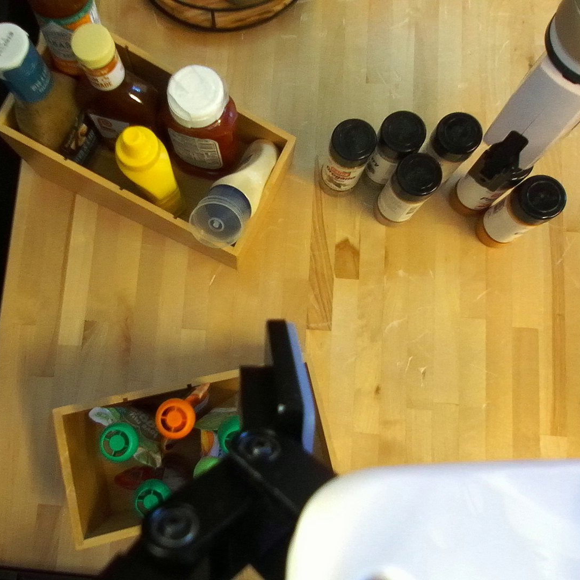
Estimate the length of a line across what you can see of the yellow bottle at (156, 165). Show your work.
Real span ~ 3.9 cm
Edge pixels: (136, 183), (168, 156)
Span in pixels = sqrt((168 - 136)**2 + (183 - 156)**2) = 42 px
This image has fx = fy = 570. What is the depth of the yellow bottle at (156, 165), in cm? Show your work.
Depth = focal length * real span / span in pixels = 570 * 3.9 / 42 = 52.9 cm
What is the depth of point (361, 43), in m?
0.686
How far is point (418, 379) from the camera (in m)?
0.618
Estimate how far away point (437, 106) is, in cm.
66.8
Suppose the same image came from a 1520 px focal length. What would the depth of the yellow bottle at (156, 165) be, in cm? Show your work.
Depth = focal length * real span / span in pixels = 1520 * 3.9 / 42 = 141.1 cm
